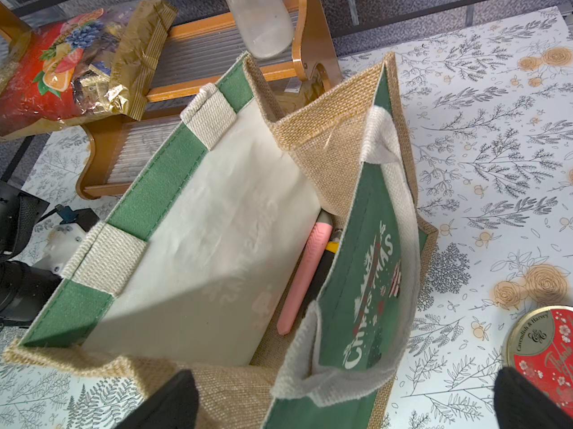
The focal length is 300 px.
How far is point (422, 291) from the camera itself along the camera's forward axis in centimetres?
33.9

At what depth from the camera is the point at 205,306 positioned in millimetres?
301

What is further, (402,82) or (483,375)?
(402,82)

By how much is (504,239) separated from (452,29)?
424 millimetres

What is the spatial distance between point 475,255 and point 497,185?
0.330 ft

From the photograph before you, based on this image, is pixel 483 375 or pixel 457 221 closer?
pixel 483 375

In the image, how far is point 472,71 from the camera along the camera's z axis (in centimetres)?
45.0

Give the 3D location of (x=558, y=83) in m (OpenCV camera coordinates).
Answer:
(0.403, -0.182, 0.382)

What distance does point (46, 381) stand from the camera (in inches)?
19.56

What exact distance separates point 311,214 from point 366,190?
23.5 cm

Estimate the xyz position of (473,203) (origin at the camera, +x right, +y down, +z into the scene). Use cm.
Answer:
(24.5, -1.3, 36.0)

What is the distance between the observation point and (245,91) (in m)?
0.275

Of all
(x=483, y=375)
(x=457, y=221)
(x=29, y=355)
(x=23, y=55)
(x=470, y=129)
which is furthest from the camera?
(x=23, y=55)

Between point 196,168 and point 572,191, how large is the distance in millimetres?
428

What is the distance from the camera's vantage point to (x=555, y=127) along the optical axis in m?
0.358

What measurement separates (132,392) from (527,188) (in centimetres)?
56.6

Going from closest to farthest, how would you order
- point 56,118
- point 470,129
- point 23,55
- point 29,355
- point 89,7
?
point 29,355 < point 470,129 < point 56,118 < point 23,55 < point 89,7

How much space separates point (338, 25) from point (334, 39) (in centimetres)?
2.6

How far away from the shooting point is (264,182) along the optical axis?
1.088ft

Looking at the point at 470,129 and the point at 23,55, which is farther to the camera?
the point at 23,55

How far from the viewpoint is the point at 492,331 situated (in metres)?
0.293

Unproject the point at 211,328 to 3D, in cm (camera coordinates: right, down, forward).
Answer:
(-6.9, 10.4, 31.3)

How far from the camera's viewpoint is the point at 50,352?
0.658ft
